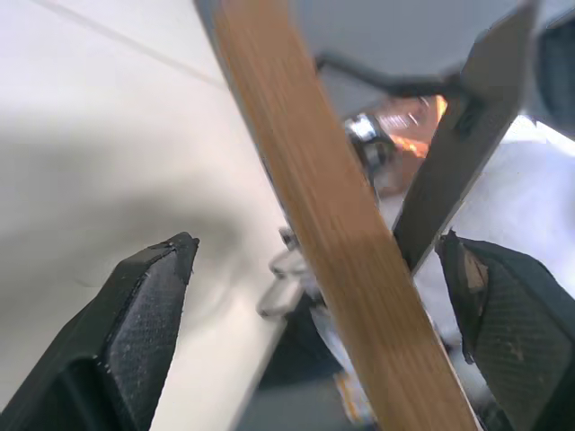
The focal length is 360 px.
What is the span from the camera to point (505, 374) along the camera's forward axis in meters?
0.071

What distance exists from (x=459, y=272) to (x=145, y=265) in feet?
0.248

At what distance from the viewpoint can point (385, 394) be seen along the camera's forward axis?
87 mm

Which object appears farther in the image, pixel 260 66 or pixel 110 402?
pixel 260 66

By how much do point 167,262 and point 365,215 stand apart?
51 mm

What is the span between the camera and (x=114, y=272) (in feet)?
0.244

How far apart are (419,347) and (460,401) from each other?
20 mm

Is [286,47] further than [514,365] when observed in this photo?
Yes

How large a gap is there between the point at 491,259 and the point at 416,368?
1.31 inches

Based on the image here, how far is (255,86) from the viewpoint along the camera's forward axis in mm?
97

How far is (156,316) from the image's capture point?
0.246ft

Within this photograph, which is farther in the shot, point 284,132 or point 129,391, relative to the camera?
point 284,132

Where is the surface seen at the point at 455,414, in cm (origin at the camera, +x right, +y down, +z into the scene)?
(4.3, 5.0, 8.9)

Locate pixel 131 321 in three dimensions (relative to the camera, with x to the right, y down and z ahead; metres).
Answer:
(-0.028, 0.019, 0.064)

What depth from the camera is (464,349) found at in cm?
8.8

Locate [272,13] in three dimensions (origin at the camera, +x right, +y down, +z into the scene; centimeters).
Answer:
(-0.4, -6.1, 10.5)

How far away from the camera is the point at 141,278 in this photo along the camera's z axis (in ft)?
0.233

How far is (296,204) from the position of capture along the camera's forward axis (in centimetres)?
9.4

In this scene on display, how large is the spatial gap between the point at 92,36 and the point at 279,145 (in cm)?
27.5

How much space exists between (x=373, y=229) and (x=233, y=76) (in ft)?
0.188

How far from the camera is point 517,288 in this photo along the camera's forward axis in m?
0.068
